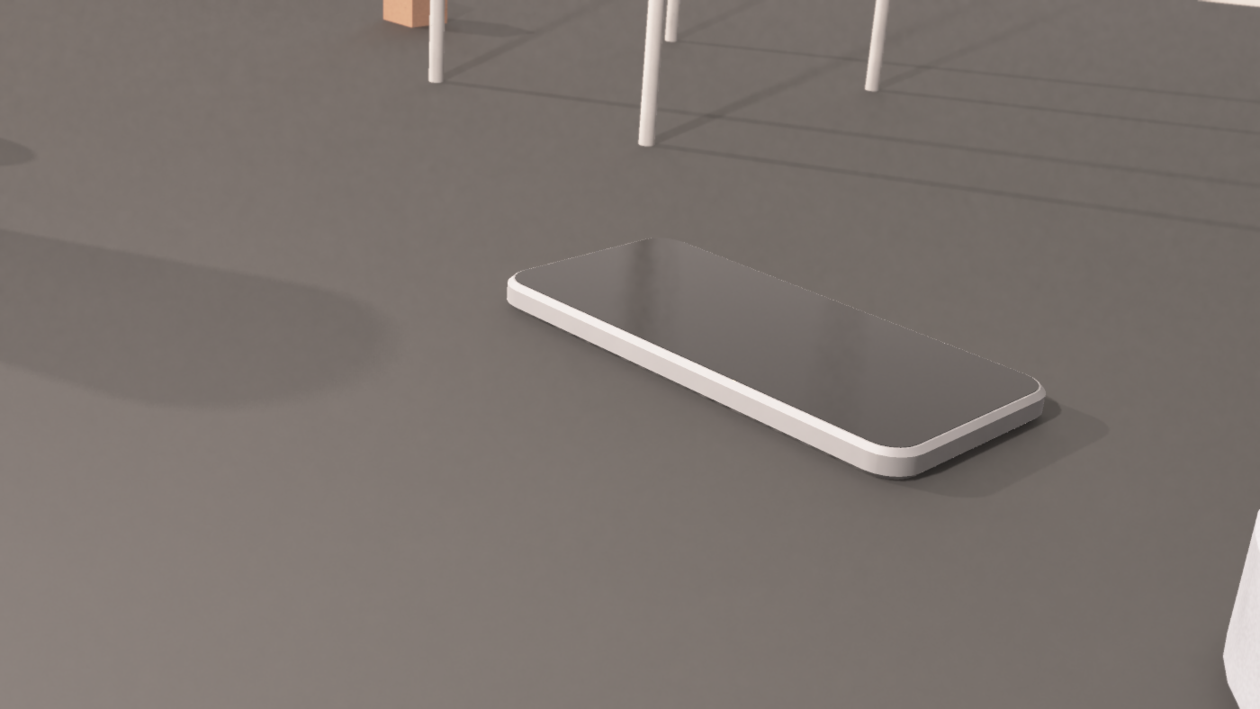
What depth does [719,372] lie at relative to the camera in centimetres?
39.5

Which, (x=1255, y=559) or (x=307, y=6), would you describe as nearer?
(x=1255, y=559)

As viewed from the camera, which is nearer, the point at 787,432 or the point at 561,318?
the point at 787,432

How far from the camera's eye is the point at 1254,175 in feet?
2.098

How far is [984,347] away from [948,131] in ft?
0.813

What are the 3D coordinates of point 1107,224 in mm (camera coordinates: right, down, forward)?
(172, -47, 563)

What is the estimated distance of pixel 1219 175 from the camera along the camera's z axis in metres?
0.636

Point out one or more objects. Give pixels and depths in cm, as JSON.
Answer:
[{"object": "phone", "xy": [782, 354], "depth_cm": 40.9}]

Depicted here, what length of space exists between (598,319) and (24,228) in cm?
19.1

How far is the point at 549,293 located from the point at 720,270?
57 mm

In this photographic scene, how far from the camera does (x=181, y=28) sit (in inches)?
29.80

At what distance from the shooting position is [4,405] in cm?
36.9

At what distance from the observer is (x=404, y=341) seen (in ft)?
1.381

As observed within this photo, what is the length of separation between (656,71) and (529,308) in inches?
7.71

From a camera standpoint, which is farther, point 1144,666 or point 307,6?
point 307,6

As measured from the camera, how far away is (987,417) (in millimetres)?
382

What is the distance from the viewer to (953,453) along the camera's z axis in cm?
37.4

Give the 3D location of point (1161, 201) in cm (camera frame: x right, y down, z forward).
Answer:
(20.2, -5.8, 59.5)
